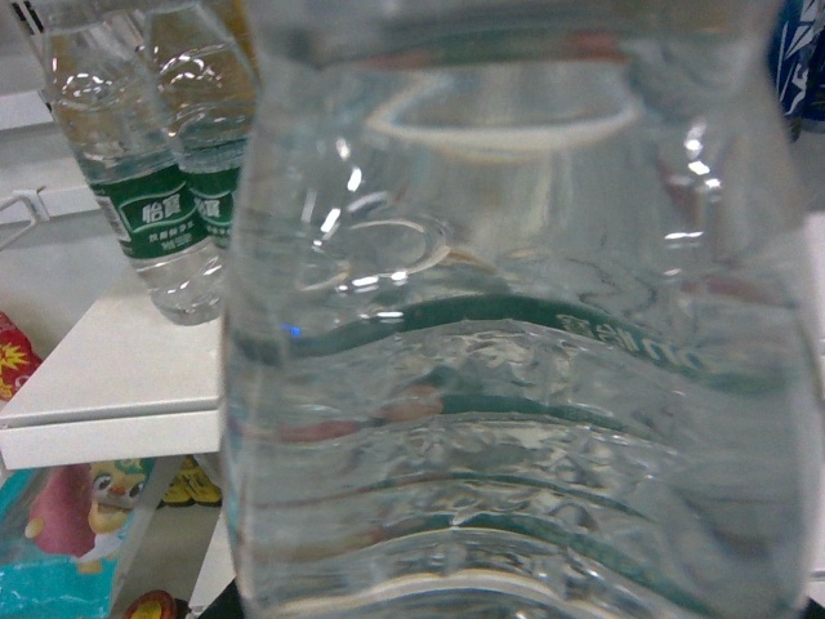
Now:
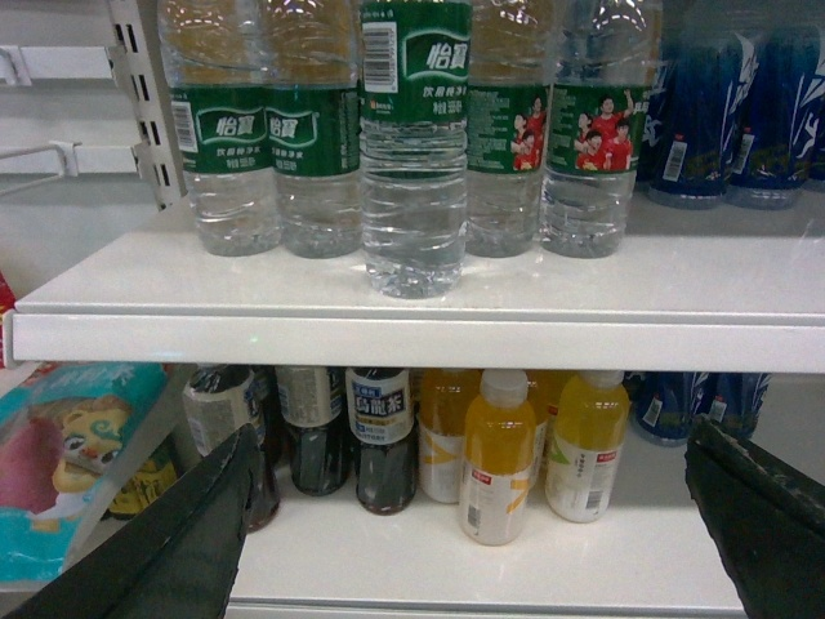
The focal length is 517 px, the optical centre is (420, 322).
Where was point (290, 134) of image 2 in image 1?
[215, 214]
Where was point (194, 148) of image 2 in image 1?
[126, 238]
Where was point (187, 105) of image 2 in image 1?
[108, 199]
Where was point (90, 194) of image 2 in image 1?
[70, 231]
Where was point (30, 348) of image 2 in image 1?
[19, 457]
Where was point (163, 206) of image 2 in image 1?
hidden
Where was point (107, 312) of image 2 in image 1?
[80, 415]
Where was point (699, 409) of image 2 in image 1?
hidden
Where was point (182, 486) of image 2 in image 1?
on the gripper
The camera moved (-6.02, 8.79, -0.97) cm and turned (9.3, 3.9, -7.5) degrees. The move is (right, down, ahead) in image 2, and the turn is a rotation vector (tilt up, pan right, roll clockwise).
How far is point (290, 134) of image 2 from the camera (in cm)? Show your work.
In image 1: (215, 214)
Lens distortion: small
Without the rotation = (215, 214) rotated by (-9.3, -3.9, 7.5) degrees = (189, 269)
Disparity in y = 269 - 134 = 135 px
Pixels from centre = 269 - 322 = -53 px
Depth = (focal length * move down - pixels from centre * move ahead) / disparity = (517 * 8.79 - (-53) * (-0.97)) / 135 = (4544.43 - 51.41) / 135 = 4493.02 / 135 = 33.3 cm
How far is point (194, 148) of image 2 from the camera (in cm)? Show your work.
In image 1: (126, 238)
Lens distortion: small
Without the rotation = (126, 238) rotated by (-9.3, -3.9, 7.5) degrees = (92, 280)
Disparity in y = 280 - 148 = 132 px
Pixels from centre = 280 - 322 = -42 px
Depth = (focal length * move down - pixels from centre * move ahead) / disparity = (517 * 8.79 - (-42) * (-0.97)) / 132 = (4544.43 - 40.74) / 132 = 4503.69 / 132 = 34.1 cm
